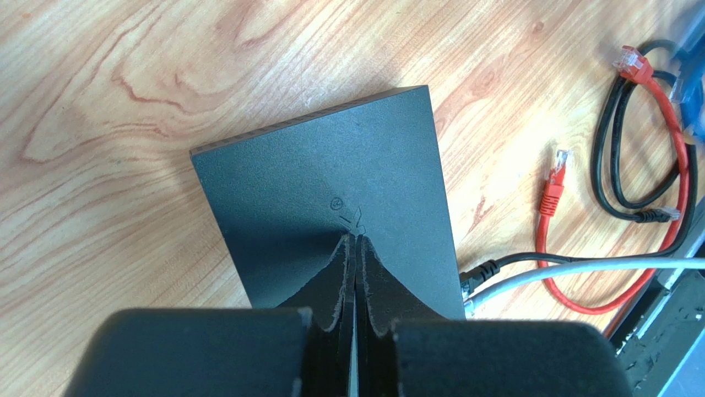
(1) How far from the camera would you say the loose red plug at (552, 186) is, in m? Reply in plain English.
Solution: In camera coordinates, the loose red plug at (552, 186) has a depth of 0.225 m.
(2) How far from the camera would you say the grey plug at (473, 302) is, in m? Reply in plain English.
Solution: In camera coordinates, the grey plug at (473, 302) has a depth of 0.207 m.
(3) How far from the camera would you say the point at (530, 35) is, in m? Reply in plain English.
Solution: In camera coordinates, the point at (530, 35) has a depth of 0.203 m.
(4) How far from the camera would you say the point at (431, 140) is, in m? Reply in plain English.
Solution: In camera coordinates, the point at (431, 140) has a depth of 0.160 m.
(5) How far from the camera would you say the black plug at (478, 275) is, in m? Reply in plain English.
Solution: In camera coordinates, the black plug at (478, 275) has a depth of 0.205 m.
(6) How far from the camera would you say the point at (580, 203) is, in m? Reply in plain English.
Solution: In camera coordinates, the point at (580, 203) has a depth of 0.259 m.
